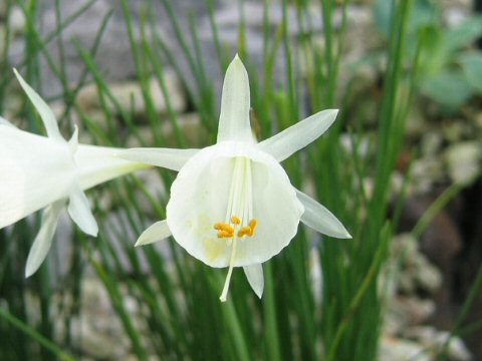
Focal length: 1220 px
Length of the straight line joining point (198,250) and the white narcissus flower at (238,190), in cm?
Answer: Point (198,250) and the white narcissus flower at (238,190) are 1.3 cm apart.
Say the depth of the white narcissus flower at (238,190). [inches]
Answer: The white narcissus flower at (238,190) sits 7.7 in from the camera.
